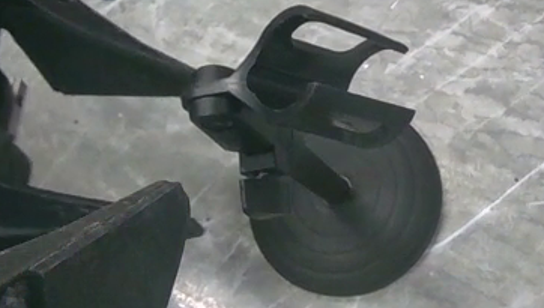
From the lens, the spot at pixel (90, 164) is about 46.5 cm away.
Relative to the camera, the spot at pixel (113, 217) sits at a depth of 12.4 cm.
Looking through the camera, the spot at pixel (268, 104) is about 21.4 cm away.
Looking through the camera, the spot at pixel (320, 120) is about 21.8 cm away.
